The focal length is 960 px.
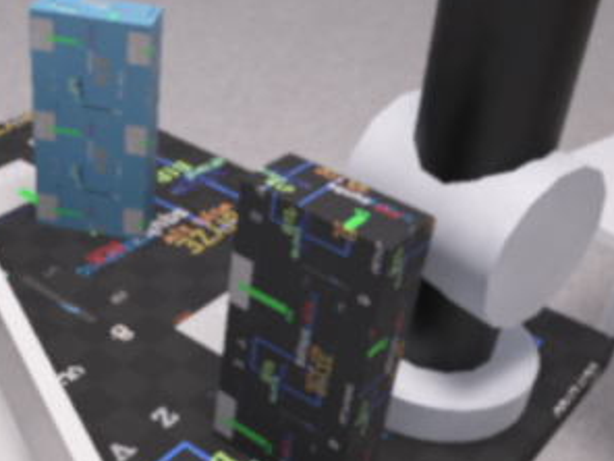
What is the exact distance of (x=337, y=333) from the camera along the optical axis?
49.0 cm

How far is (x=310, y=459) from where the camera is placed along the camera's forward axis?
53.9cm

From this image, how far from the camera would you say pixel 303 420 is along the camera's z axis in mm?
530

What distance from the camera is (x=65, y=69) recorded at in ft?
2.24

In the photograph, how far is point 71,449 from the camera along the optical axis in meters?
0.46

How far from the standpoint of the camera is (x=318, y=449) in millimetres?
532

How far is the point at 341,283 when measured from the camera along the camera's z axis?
47.6 centimetres
